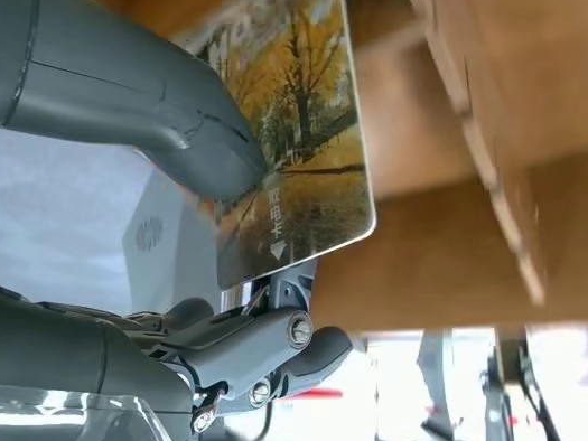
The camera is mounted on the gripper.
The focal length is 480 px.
Distance between point [404, 319] and point [587, 309] please
In metres, please. 0.064 meters
If I drew a straight line from point [468, 202] to point [210, 268], how long would it be? In metres, please. 1.069 meters
Please report the distance between the lens and point [404, 319]. In metres, please. 0.206 meters
If you stretched a string from point [64, 160] straight to point [546, 131], how long would it be? In metres, please. 2.056 meters
Would point [64, 160] be farther from the viewpoint than point [587, 309]? (yes/no) yes
What's the depth to point [210, 268]? In metres, please. 1.231 meters
So is point [43, 223] further from the camera than 1.6 meters, would you say? (yes/no) yes
Tell me the distance between the camera and point [546, 131]. In metres, please. 0.185 meters
